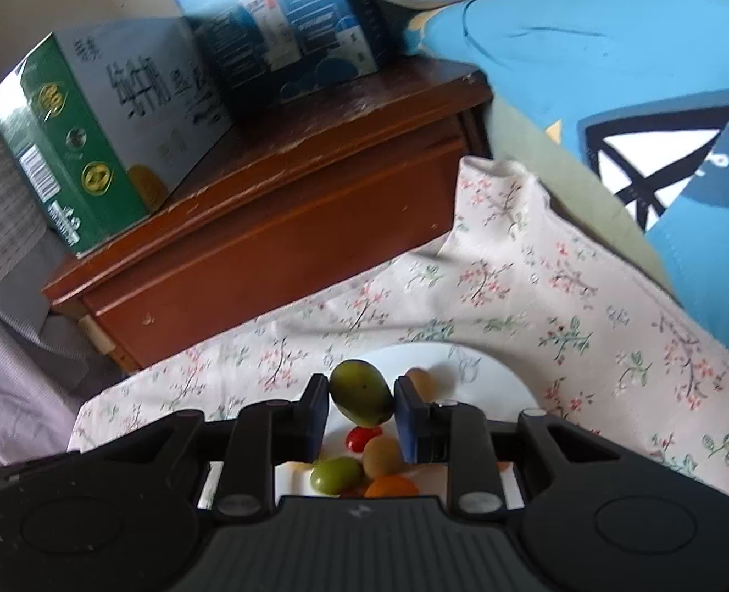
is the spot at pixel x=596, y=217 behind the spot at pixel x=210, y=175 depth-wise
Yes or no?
no
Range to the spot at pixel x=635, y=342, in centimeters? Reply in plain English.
Looking through the camera, the spot at pixel x=635, y=342 is about 20.9 centimetres away.
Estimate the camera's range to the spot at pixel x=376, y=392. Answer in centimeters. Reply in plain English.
The range from the camera to the spot at pixel x=376, y=392 is 13.8 centimetres.
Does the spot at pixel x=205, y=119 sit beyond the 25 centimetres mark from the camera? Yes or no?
yes
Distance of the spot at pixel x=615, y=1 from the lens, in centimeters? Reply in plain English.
Looking through the camera, the spot at pixel x=615, y=1 is about 12.6 centimetres away.
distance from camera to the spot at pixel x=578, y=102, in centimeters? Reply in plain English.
The estimated depth of the spot at pixel x=578, y=102 from the camera is 18.7 centimetres.
